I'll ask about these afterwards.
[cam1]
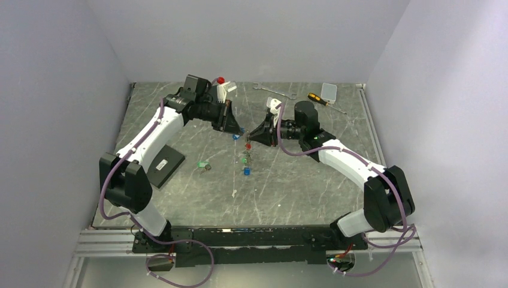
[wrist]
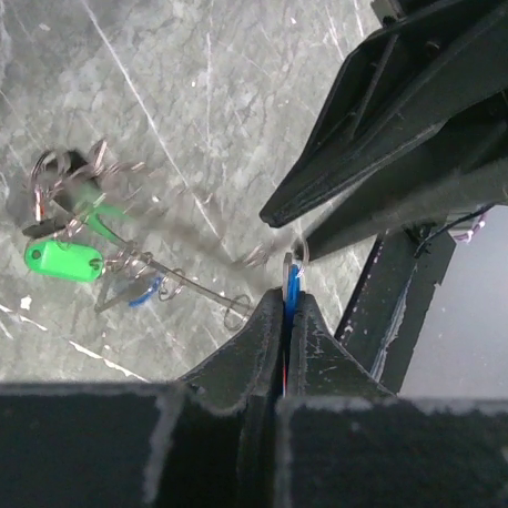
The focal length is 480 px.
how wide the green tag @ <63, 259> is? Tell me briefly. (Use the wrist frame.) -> Somewhere near 2.5 cm.
